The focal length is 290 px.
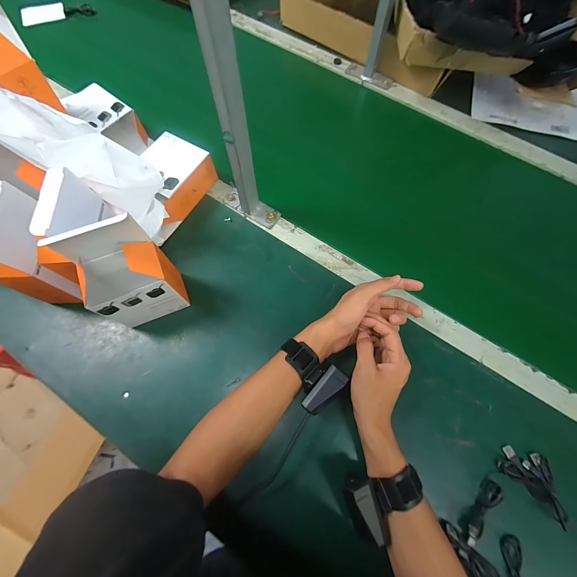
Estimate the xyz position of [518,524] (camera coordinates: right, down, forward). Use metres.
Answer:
(0.290, 0.297, 0.362)

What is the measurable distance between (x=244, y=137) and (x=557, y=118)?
0.687m

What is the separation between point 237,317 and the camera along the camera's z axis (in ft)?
1.488

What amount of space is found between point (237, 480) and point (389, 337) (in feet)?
0.896

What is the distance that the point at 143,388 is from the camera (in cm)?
41.6

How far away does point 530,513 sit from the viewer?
0.366 m

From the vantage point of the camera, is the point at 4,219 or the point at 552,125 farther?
the point at 552,125

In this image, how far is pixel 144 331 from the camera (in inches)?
17.36

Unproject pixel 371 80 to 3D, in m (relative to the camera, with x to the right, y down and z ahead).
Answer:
(0.185, -0.466, 0.643)

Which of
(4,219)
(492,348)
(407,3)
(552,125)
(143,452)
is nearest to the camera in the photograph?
(4,219)

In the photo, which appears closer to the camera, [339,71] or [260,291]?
[260,291]

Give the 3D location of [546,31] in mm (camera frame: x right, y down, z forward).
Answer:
(454, -453, 505)

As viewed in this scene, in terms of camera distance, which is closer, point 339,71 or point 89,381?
point 89,381

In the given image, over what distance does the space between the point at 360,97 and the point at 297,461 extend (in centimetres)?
76.5

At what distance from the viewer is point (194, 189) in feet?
1.640

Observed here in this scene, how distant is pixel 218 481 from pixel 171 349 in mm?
195

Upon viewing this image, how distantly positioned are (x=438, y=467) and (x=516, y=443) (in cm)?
11.7

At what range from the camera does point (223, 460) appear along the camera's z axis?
32.9 centimetres

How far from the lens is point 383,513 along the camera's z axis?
328mm

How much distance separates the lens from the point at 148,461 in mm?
380

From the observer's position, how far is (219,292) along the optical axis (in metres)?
0.465

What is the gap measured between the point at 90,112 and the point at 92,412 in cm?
50.7

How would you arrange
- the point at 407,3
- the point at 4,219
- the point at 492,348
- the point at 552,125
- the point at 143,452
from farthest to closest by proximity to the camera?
1. the point at 552,125
2. the point at 407,3
3. the point at 492,348
4. the point at 143,452
5. the point at 4,219
